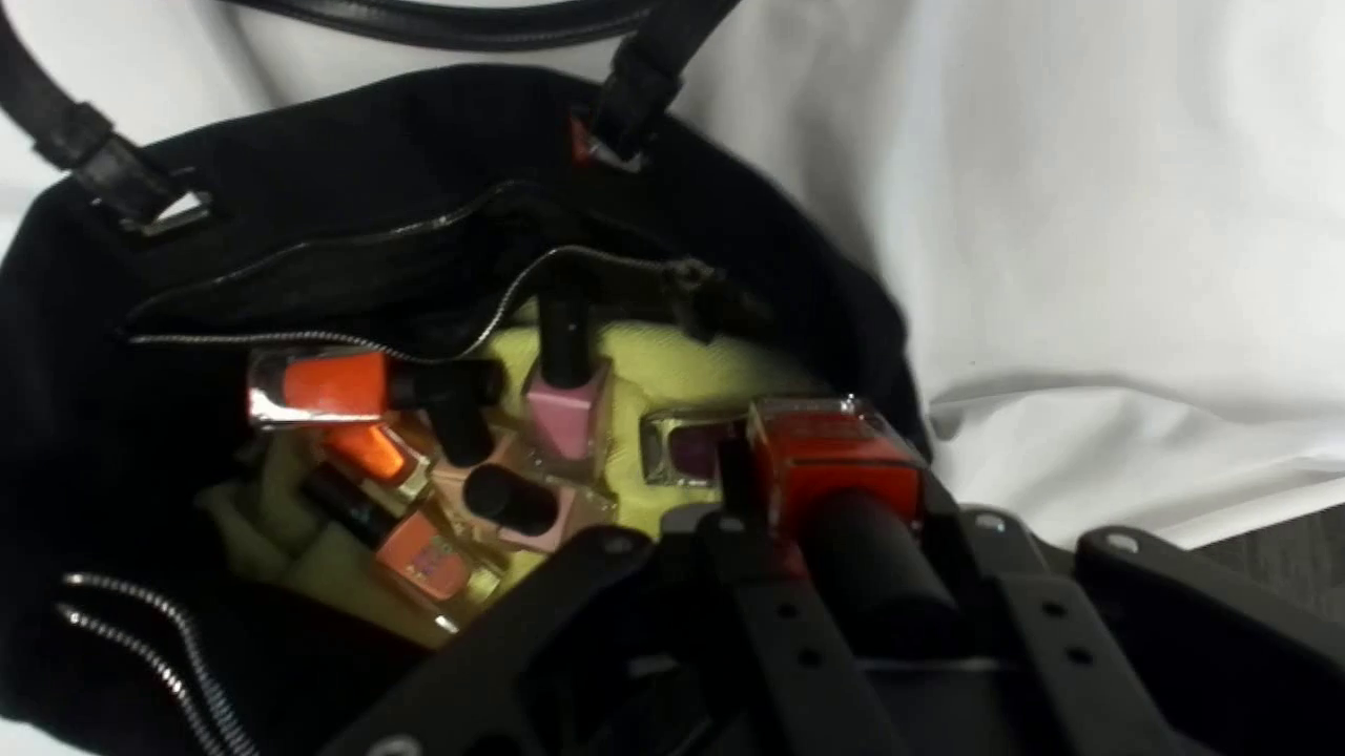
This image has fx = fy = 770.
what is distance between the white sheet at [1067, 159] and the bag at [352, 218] 25.4 cm.
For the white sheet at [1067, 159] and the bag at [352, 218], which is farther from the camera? The white sheet.
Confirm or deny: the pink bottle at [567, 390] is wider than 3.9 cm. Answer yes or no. No.
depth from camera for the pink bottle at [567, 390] 25.8 cm.
